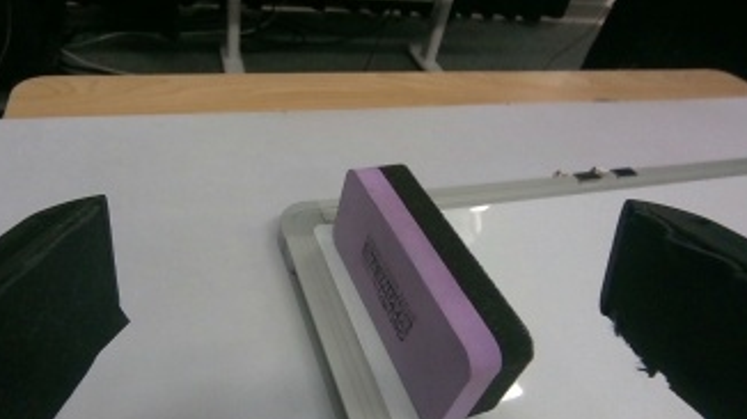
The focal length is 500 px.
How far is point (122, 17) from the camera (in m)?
1.743
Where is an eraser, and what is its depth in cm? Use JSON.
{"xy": [452, 328], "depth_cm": 17.0}
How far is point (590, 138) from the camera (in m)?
0.400
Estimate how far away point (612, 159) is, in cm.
37.9
